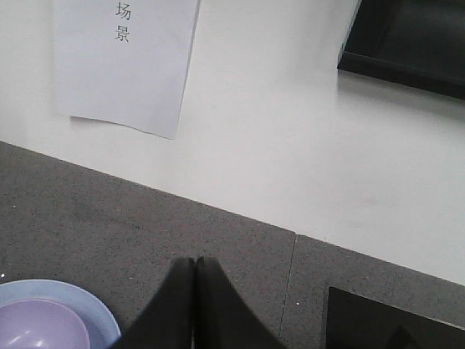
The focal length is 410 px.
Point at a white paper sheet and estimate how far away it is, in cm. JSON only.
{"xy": [124, 47], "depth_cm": 63.4}
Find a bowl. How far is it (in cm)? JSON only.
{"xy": [23, 329], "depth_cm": 47.5}
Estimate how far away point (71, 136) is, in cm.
77.0
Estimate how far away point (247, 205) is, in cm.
73.5
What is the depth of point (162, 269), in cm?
62.0
